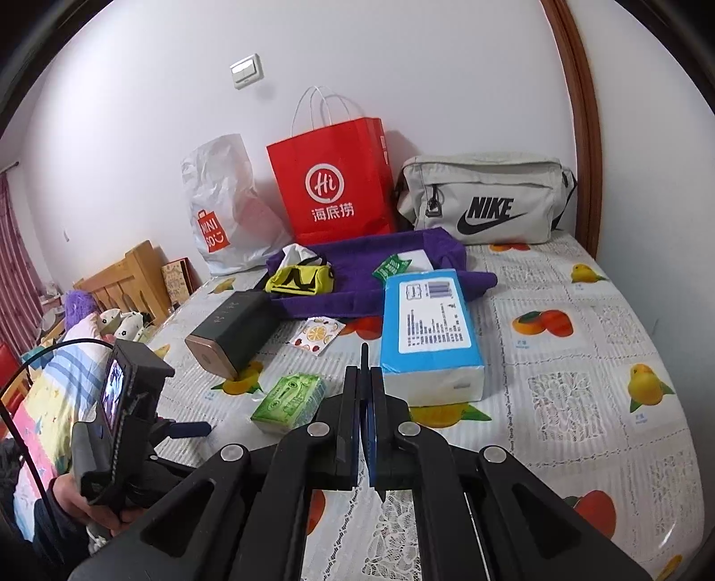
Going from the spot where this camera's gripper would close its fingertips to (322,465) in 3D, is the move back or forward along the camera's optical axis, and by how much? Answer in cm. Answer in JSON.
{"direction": "back", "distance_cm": 6.1}

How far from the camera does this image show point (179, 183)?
71.0 cm

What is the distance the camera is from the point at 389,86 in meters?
0.480

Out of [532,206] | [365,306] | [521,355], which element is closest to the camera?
[521,355]

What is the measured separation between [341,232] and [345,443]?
0.546 m

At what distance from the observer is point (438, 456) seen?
0.212 feet

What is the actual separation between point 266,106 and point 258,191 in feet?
0.807

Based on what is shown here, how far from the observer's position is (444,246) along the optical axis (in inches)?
17.12

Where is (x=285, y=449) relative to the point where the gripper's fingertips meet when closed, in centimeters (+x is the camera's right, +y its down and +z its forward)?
(-2.3, 0.4, -6.2)

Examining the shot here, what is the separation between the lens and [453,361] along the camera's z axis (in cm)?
21.6

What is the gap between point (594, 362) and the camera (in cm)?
22.1

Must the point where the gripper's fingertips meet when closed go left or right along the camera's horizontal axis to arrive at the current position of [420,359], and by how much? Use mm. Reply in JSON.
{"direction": "right", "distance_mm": 47}

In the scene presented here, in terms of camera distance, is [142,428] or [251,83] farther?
[251,83]

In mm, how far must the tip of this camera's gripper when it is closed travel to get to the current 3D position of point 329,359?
210

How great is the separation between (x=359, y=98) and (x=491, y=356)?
0.600 metres

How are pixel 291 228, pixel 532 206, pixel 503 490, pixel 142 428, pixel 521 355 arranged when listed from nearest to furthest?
pixel 503 490
pixel 142 428
pixel 521 355
pixel 532 206
pixel 291 228

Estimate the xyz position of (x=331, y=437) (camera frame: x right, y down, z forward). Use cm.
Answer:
(-0.9, 4.0, 7.6)

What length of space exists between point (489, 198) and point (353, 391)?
0.480 meters

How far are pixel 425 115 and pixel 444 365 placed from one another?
22.18 inches

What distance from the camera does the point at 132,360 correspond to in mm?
136

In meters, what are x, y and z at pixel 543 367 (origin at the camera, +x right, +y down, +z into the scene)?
(0.191, 0.067, 0.242)

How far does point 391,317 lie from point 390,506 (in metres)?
0.179

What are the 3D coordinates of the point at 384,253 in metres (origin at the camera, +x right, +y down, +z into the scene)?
(0.043, -0.101, 0.537)

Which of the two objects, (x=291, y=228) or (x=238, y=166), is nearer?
(x=238, y=166)

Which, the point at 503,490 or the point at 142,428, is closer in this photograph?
the point at 503,490

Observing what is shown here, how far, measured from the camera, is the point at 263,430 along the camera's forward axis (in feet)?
0.797

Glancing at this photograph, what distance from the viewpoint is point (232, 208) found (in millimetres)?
516
